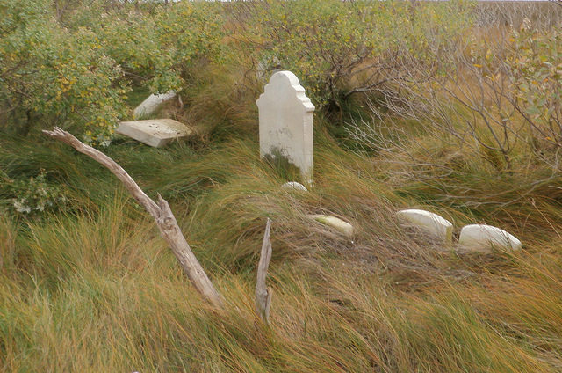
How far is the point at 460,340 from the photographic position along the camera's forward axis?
2.84 metres

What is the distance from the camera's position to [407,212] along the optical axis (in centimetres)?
464

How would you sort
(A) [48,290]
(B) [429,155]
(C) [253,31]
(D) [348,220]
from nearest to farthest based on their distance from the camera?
1. (A) [48,290]
2. (D) [348,220]
3. (B) [429,155]
4. (C) [253,31]

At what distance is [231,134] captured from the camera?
24.8 ft

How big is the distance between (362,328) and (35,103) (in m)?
4.10

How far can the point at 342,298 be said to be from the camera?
11.7 ft

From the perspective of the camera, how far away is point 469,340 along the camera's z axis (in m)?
2.81

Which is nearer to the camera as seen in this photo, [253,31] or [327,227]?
[327,227]

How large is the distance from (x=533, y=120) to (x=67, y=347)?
13.2ft

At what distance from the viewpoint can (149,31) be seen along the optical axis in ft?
23.6

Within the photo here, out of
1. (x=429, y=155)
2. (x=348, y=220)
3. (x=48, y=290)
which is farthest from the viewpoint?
(x=429, y=155)

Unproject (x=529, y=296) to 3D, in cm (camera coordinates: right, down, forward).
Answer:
(128, 56, 326)

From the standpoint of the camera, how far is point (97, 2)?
921 centimetres

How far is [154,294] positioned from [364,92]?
5.43 m

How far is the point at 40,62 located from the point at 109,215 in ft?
5.72

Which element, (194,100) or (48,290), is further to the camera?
(194,100)

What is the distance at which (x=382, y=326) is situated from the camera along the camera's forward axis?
10.0ft

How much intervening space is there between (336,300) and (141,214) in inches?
91.0

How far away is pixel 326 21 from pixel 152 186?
2.95 m

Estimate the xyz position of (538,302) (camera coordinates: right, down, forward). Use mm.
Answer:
(1298, 582, 3193)

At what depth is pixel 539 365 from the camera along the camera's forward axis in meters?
2.62

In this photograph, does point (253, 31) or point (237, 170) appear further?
point (253, 31)

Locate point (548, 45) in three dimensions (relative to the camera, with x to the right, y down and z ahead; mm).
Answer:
(1809, -954, 4289)
